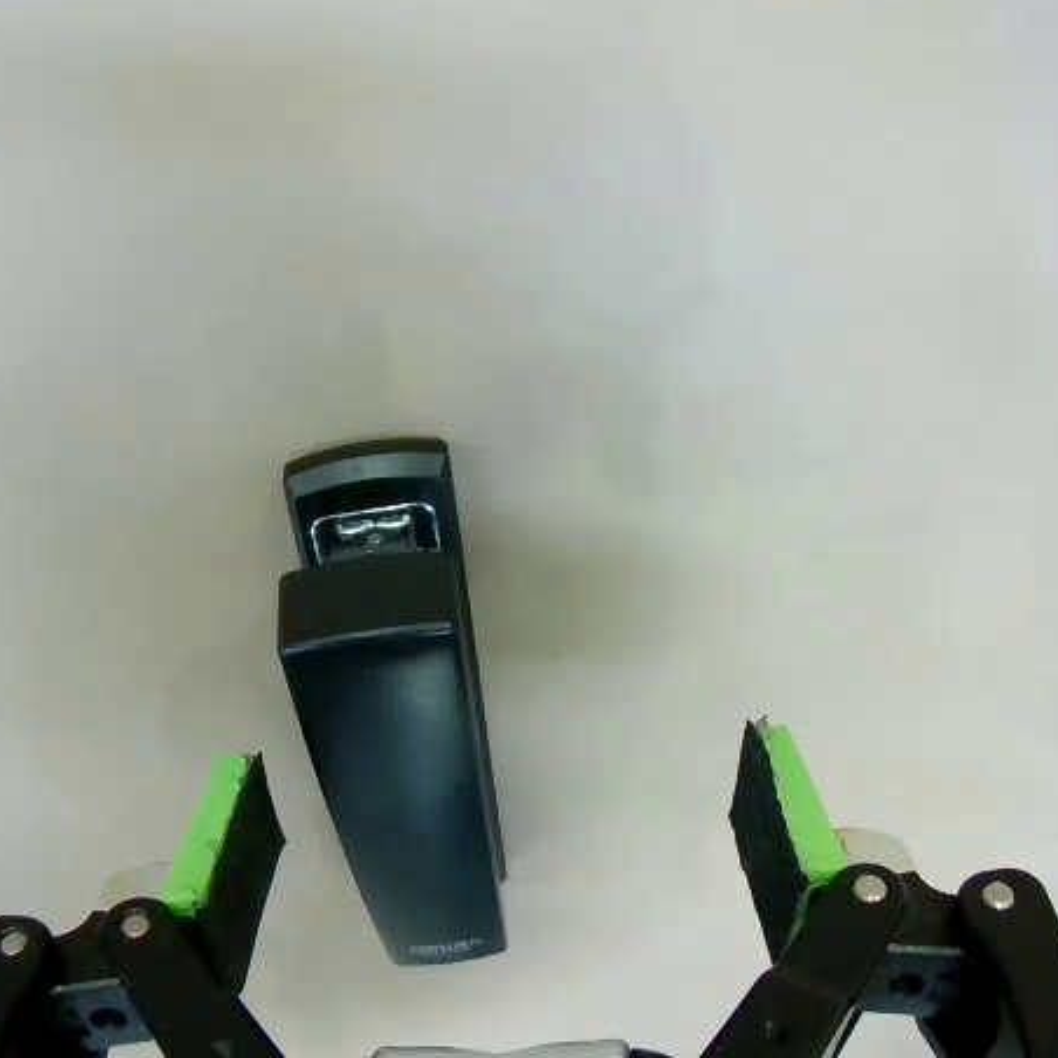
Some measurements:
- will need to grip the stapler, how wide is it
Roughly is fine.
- 30 millimeters
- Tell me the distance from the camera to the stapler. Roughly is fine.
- 134 millimeters
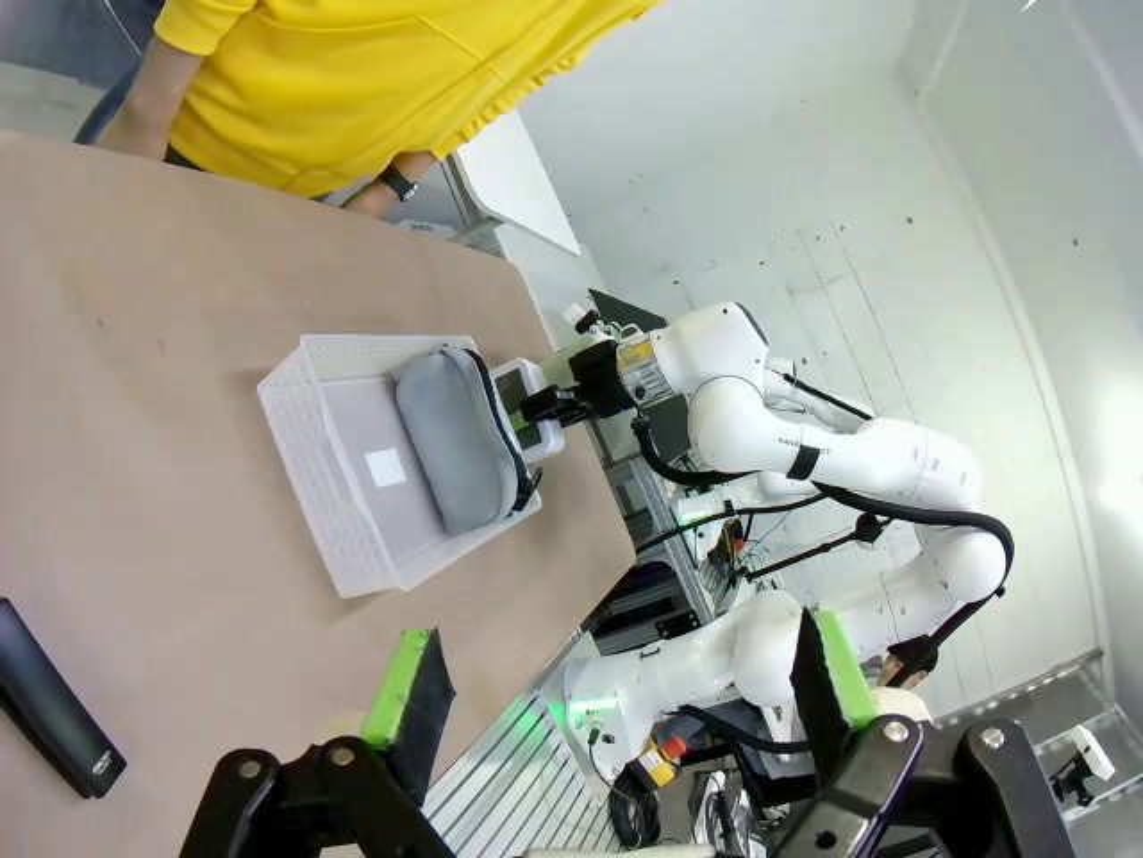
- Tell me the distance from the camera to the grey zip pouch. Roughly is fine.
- 653 millimeters
